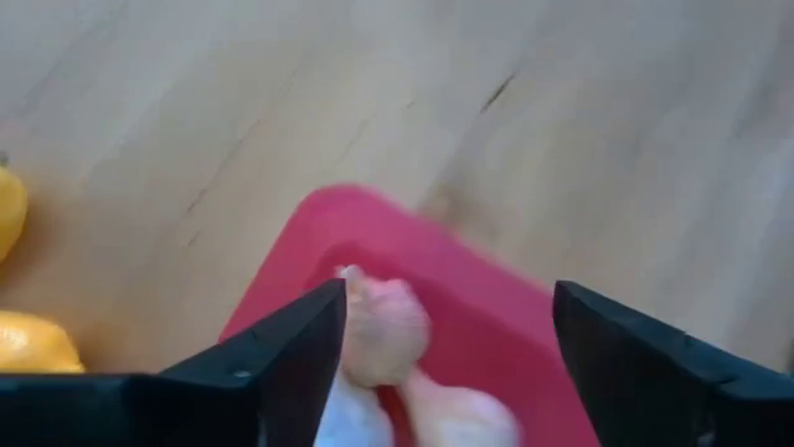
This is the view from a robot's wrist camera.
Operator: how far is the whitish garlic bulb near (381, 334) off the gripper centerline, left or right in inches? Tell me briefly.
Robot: It comes to 0.7 inches left.
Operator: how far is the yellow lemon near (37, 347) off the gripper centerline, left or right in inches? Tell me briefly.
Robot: It comes to 5.9 inches left.
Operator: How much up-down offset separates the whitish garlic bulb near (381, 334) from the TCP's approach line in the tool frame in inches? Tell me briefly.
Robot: Approximately 1.8 inches down.
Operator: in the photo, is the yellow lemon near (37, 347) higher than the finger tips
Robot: No.
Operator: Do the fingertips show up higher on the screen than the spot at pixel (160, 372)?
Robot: Yes.
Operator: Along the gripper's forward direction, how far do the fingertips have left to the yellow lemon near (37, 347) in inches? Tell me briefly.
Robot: Approximately 1.2 inches.
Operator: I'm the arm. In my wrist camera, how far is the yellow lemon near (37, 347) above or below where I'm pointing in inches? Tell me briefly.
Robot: 1.6 inches down in the wrist view.
